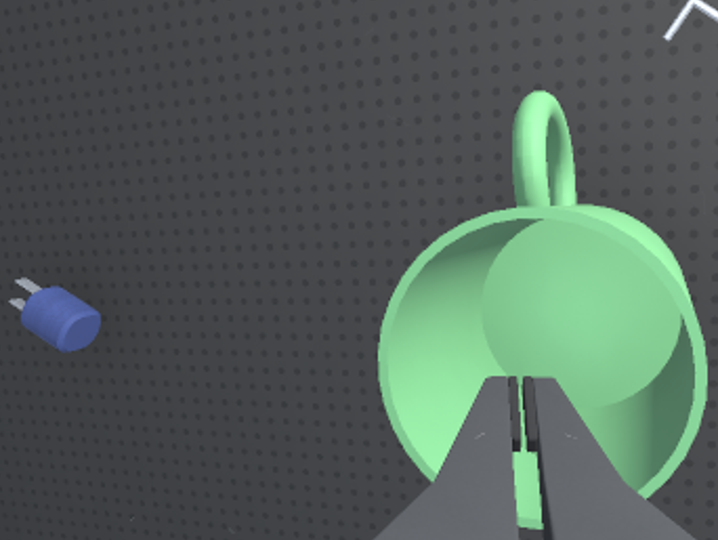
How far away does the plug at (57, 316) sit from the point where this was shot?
371 millimetres

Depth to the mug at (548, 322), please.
284 millimetres

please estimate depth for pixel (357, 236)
323 millimetres

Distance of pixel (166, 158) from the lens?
363 millimetres

